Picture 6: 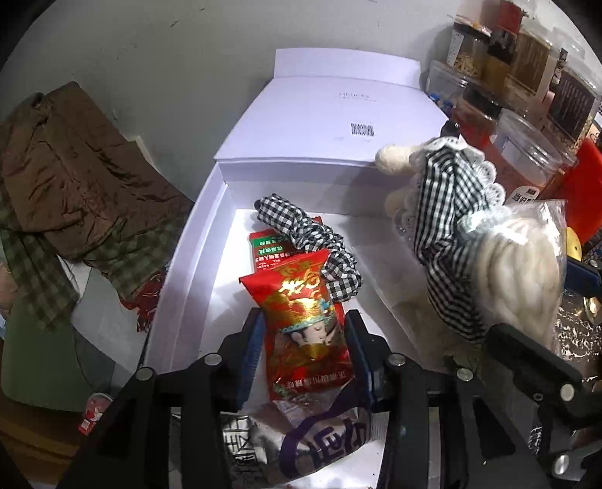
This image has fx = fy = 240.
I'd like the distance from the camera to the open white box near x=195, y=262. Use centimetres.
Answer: 14.3 centimetres, roughly.
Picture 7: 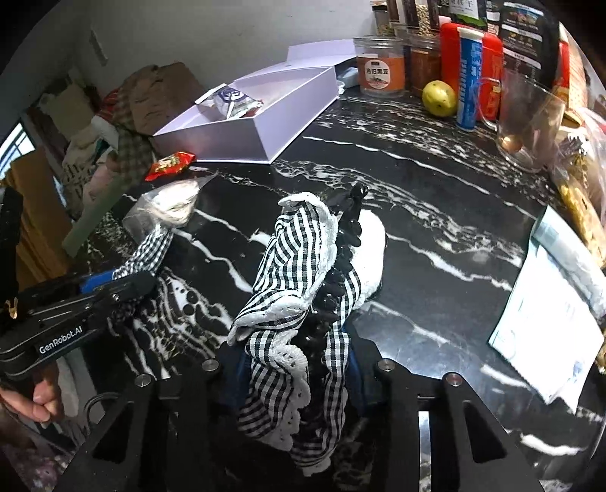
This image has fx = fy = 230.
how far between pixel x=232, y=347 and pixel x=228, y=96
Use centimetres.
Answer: The distance is about 37.3 centimetres.
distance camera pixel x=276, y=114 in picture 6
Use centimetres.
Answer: Somewhere near 20.0 centimetres.
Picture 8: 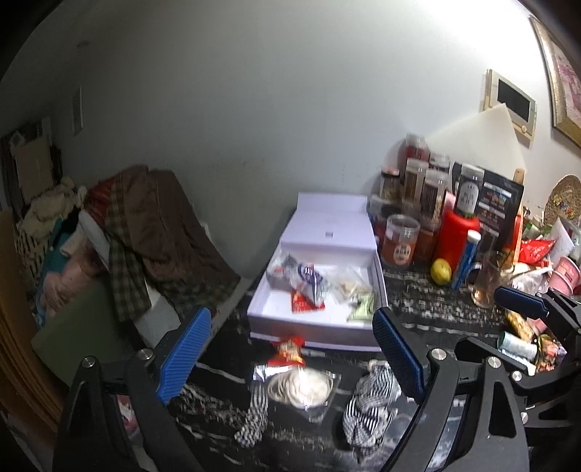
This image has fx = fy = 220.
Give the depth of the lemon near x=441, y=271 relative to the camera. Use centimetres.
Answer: 41.7 centimetres.
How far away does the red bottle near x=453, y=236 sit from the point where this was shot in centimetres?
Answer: I'd say 41.3 centimetres.
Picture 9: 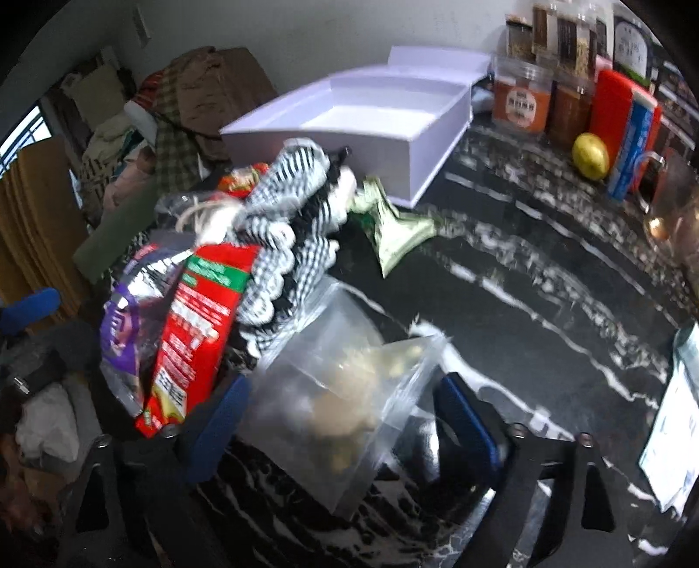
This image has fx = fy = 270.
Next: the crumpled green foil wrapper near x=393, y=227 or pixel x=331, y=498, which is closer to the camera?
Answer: Pixel x=331, y=498, I think.
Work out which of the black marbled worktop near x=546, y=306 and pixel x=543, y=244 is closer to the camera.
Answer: The black marbled worktop near x=546, y=306 is closer to the camera.
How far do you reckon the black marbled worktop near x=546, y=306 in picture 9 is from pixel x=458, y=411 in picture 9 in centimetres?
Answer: Best guess: 10.5 centimetres.
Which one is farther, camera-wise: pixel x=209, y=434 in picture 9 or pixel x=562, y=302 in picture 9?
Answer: That would be pixel x=562, y=302 in picture 9.
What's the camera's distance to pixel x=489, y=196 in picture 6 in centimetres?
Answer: Roughly 8.7 centimetres from the viewpoint.
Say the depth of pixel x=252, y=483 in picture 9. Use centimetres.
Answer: 10.7 centimetres.
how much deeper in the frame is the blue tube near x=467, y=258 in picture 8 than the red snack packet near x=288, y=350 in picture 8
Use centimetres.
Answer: The gap is 6.7 centimetres.
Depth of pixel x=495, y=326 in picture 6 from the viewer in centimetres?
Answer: Approximately 6.9 centimetres.
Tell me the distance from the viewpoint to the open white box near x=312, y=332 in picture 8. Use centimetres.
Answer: 32.4 centimetres.
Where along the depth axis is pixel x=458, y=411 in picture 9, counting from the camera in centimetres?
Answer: 8.4 centimetres, roughly.
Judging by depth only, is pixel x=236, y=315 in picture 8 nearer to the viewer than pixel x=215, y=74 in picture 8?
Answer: yes
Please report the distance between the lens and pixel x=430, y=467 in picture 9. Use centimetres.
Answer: It's 10.2 centimetres away.
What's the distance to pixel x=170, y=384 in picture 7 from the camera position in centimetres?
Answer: Depth: 6.7 centimetres.
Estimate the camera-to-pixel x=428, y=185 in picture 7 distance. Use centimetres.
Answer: Close to 17.5 centimetres.
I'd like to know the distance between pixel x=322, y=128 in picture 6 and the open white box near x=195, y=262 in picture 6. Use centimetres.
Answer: Best guess: 14.3 centimetres.
